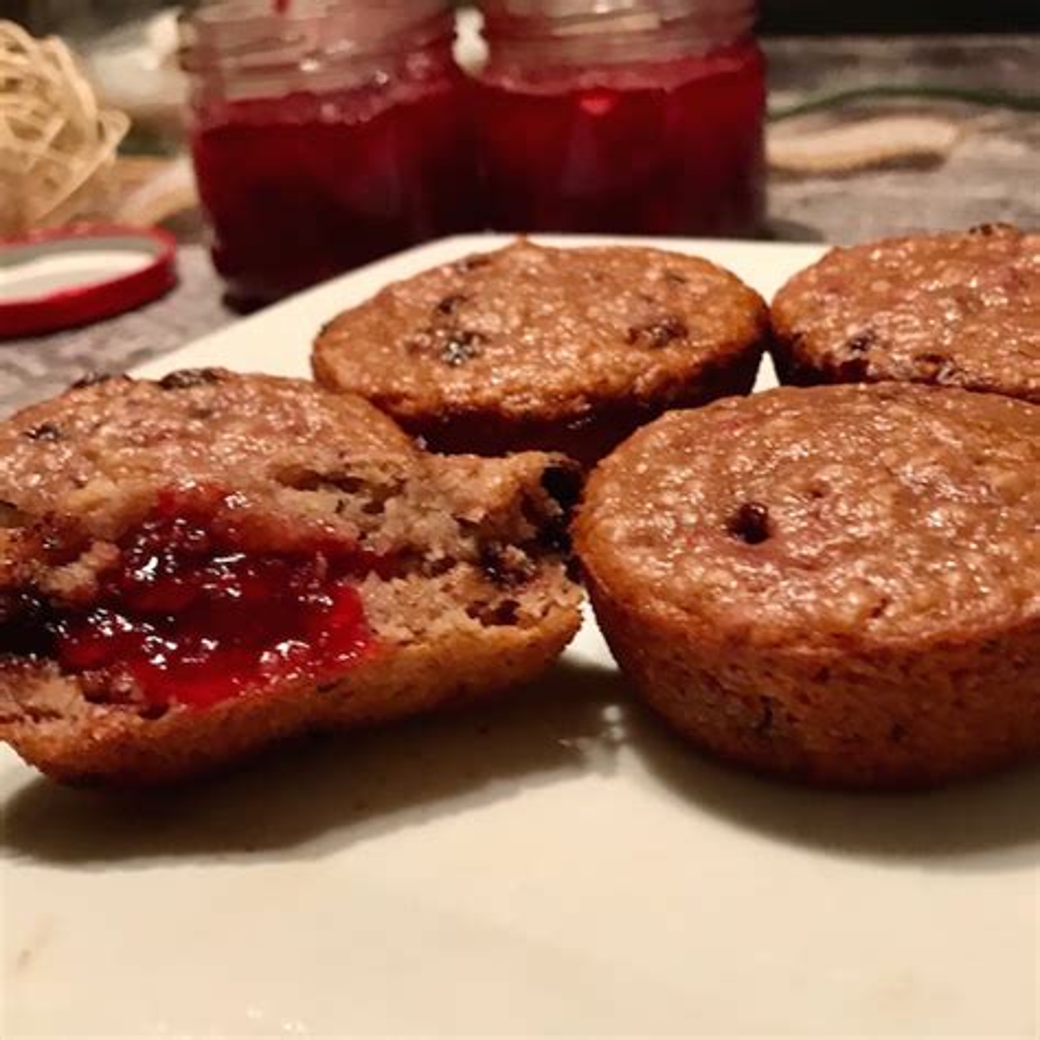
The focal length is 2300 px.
At its longest, the red jam filling at (218, 613) measures roughly 1.5 inches.
Of the pair the muffin at (547, 347) and the red jam filling at (218, 613), the one farther out is the muffin.
Measured in 3D, the distance from the muffin at (547, 347) to the chocolate chip in muffin at (189, 378) is 2.1 inches.
